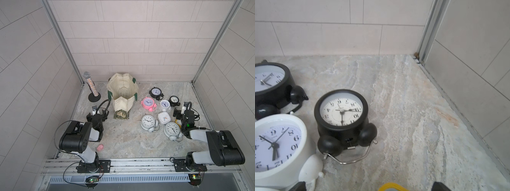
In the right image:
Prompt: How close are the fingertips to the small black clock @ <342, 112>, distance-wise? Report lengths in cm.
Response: 12.6 cm

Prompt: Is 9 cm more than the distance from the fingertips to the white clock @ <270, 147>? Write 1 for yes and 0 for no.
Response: 0

